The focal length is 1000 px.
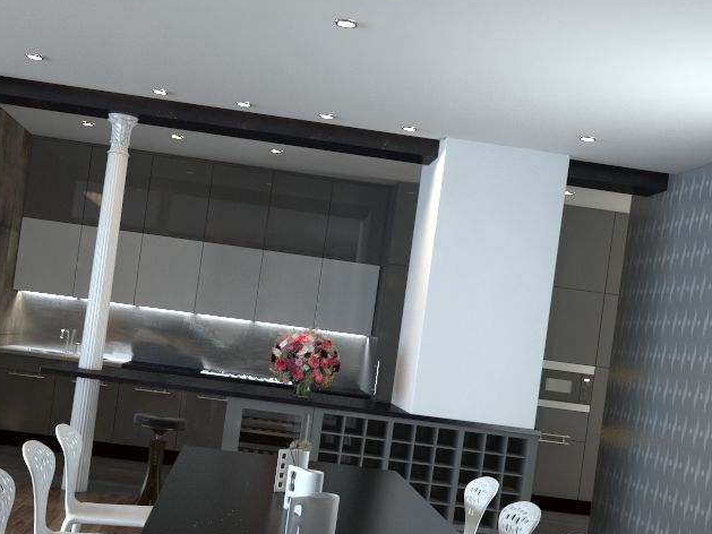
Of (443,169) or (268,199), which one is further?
(268,199)

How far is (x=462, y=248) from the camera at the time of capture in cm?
748

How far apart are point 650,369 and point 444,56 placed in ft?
11.4

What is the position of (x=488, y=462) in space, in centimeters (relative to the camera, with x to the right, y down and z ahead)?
(103, 152, 777)

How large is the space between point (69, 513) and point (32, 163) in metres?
5.86

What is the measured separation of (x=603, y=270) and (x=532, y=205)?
2.67 metres

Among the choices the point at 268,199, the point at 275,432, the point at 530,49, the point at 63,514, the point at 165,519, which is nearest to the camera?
the point at 165,519

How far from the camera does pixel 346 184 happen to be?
399 inches

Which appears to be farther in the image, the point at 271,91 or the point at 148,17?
the point at 271,91

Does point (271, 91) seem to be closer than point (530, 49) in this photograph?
No

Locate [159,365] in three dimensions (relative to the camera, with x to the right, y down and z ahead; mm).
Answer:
(-1943, 976, 9792)

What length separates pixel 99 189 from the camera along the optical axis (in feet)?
32.3

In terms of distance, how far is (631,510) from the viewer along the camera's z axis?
25.2 ft

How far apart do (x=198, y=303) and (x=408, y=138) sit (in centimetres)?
318

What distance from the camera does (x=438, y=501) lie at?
7465 mm

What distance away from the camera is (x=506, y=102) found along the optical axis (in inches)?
247

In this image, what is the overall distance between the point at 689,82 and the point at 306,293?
17.3 ft

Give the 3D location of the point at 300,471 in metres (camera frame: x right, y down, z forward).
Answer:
(-0.22, 0.81, 3.91)

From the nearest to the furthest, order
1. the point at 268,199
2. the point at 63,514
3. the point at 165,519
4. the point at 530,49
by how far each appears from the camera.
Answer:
the point at 165,519, the point at 530,49, the point at 63,514, the point at 268,199

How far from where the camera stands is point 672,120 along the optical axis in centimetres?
622

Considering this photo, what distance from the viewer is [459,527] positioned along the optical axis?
7414 millimetres

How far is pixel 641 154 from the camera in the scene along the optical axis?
23.9ft

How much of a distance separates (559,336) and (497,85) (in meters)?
4.45
